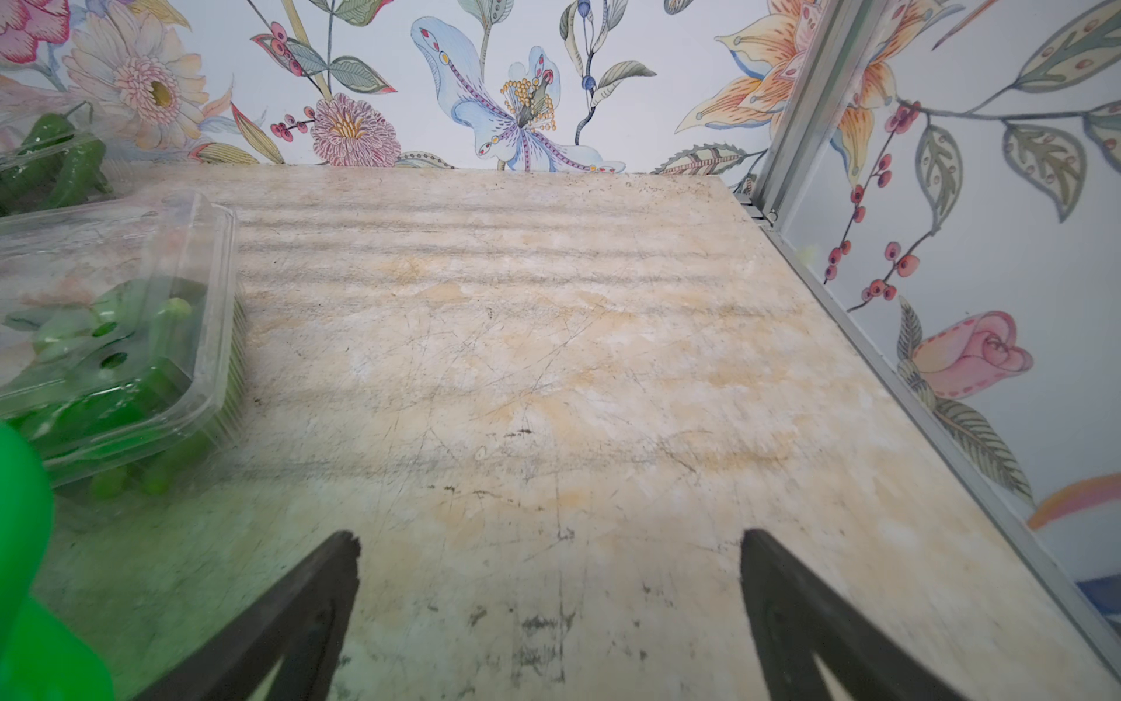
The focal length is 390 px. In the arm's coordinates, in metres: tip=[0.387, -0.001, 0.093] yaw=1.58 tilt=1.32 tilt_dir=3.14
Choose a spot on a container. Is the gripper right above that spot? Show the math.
Container: pixel (122, 332)
Where the gripper would land: (539, 653)
Error right in the picture ≈ -0.182 m
Error up in the picture ≈ 0.088 m
Picture right, in the arm's axes = (cos(yaw), sin(yaw)) = (cos(1.58), sin(1.58)) = (-0.009, 1.000)
Picture up, in the arm's axes = (-sin(yaw), cos(yaw)) = (-1.000, -0.009)
Move = error right * picture right + error up * picture up = -0.182 * (-0.009, 1.000) + 0.088 * (-1.000, -0.009) = (-0.086, -0.183) m
Target = tip + move = (0.387, -0.001) + (-0.086, -0.183) = (0.301, -0.184) m
Distance to move = sqrt((-0.086)^2 + (-0.183)^2) = 0.202 m
Lined up (within 0.02 m)? 0.202 >= 0.02, so no
